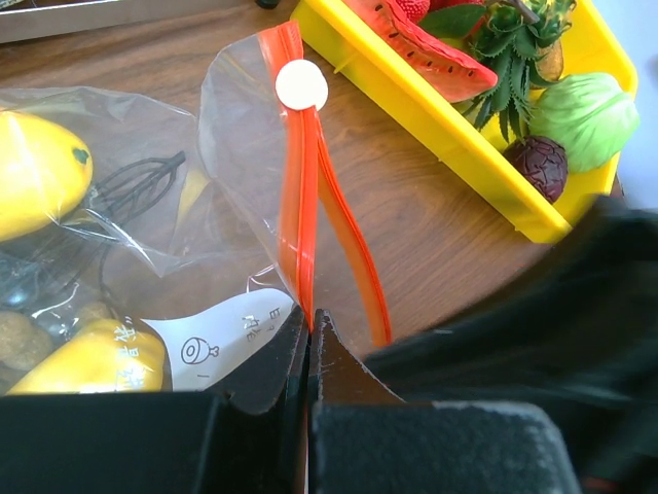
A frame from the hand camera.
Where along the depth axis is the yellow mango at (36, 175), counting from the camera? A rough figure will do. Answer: 18 centimeters
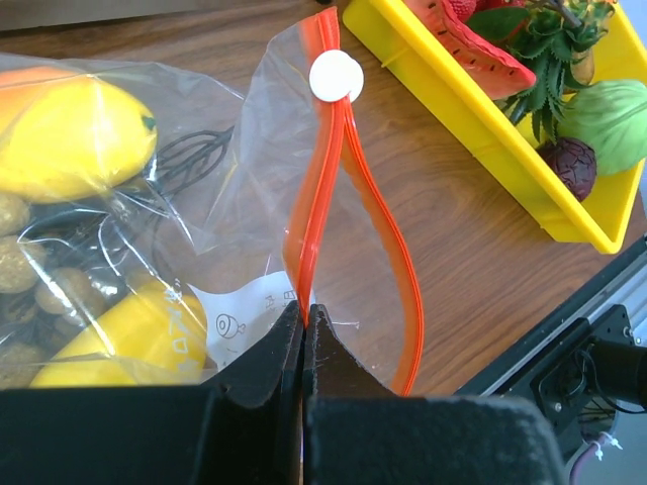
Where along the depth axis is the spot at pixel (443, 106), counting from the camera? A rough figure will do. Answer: 34 centimeters
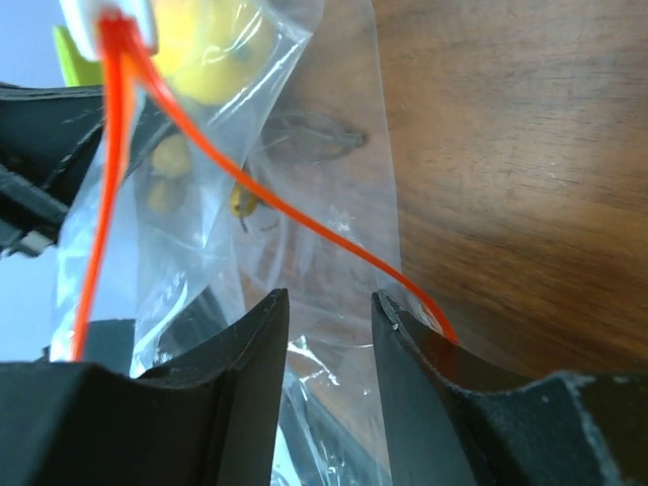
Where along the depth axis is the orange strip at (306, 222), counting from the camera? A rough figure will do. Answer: 20 centimeters
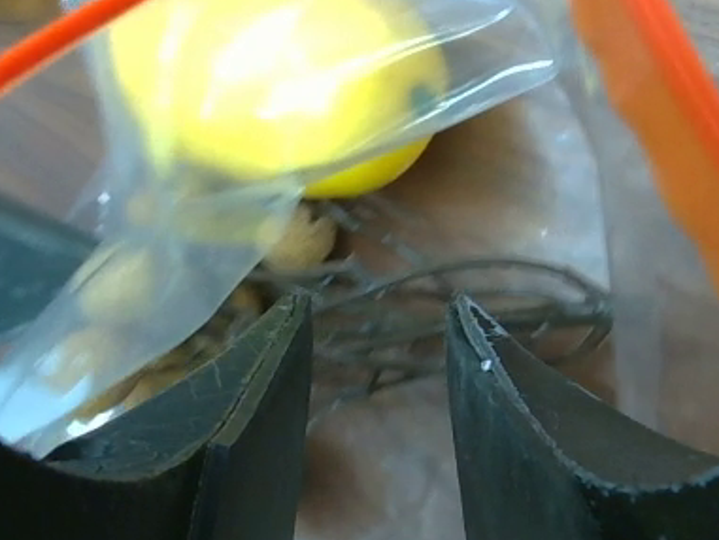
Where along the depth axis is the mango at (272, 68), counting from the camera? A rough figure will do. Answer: 16 centimeters
